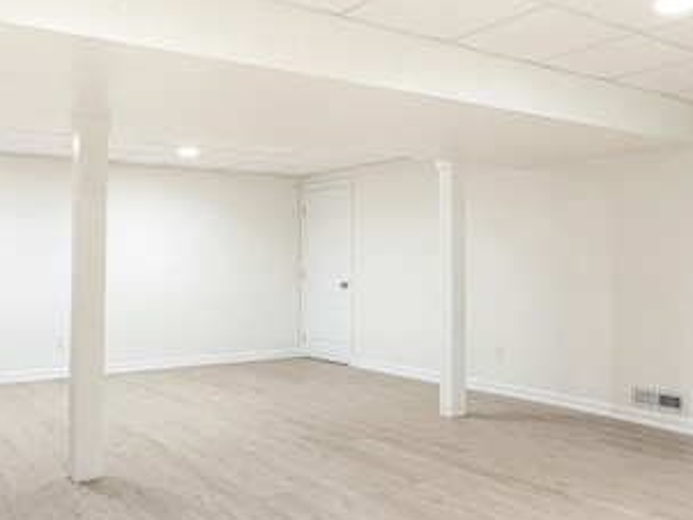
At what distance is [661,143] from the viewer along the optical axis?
5.37 metres

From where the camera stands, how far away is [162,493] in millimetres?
4112

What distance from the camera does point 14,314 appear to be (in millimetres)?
7652

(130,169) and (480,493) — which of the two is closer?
(480,493)

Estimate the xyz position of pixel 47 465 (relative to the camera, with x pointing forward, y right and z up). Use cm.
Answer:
(464, -196, -135)

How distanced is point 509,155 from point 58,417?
439 cm

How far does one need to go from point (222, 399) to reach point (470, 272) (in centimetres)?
282

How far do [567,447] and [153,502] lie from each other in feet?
9.51

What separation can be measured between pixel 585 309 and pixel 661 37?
2.95 m

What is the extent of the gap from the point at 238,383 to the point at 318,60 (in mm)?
4950

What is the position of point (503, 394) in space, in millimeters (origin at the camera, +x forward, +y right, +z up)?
(6967, 1541, -1322)

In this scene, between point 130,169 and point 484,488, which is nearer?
point 484,488

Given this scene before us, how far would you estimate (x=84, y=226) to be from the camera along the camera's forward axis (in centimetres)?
432

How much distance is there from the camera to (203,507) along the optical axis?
12.8ft

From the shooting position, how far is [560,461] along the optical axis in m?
4.76

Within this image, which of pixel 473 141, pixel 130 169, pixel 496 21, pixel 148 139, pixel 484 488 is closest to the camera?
pixel 496 21

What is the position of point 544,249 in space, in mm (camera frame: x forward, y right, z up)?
(6570, 1843, 99)

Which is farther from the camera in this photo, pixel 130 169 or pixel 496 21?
pixel 130 169

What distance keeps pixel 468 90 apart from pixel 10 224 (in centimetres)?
569

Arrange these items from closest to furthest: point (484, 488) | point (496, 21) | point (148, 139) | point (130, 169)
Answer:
point (496, 21) → point (484, 488) → point (148, 139) → point (130, 169)

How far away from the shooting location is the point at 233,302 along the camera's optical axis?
9.13 m

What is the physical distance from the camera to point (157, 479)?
4359mm

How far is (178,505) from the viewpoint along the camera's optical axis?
3.93 meters
